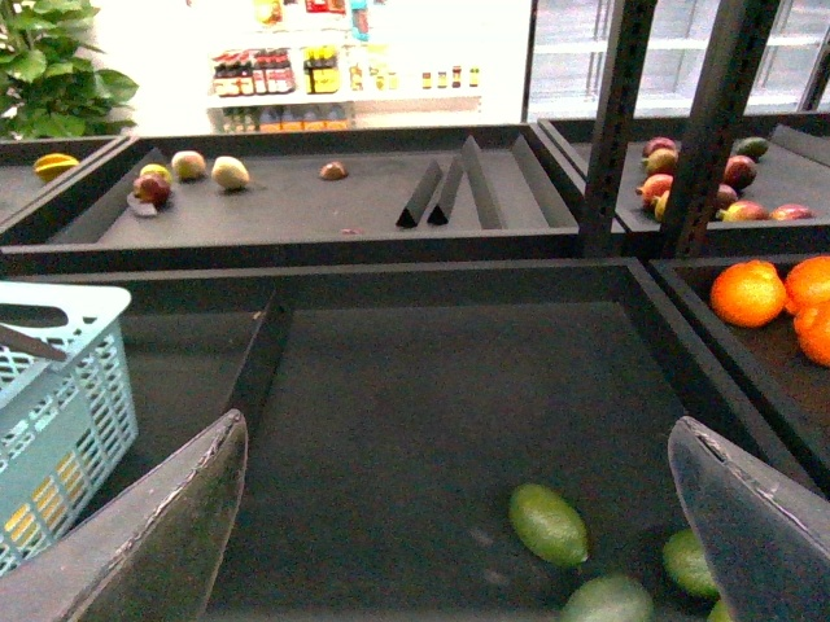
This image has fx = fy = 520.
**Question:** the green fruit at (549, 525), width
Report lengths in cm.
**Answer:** about 5.5 cm

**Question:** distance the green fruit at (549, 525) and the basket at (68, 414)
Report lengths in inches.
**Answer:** about 18.2 in

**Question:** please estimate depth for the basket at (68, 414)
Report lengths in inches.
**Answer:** about 18.9 in

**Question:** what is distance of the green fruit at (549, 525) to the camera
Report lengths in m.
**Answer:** about 0.476 m

